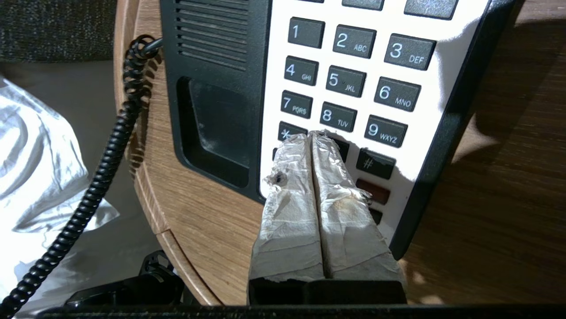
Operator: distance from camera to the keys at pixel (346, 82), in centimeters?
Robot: 10.8
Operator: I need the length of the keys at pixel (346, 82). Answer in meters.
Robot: 0.014
